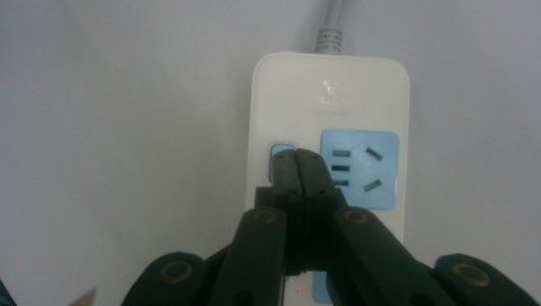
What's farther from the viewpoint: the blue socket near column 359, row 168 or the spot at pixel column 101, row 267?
The spot at pixel column 101, row 267.
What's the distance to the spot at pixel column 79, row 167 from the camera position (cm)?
14.9 centimeters.
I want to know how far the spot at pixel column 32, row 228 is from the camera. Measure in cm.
14.8 centimeters.
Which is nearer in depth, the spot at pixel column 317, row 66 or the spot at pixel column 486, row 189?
The spot at pixel column 317, row 66.
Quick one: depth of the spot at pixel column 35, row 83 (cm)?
15.0 centimeters.
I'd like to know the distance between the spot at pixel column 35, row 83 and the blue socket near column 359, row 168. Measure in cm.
17.5 centimeters.
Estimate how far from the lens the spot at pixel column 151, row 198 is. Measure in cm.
15.0 centimeters.
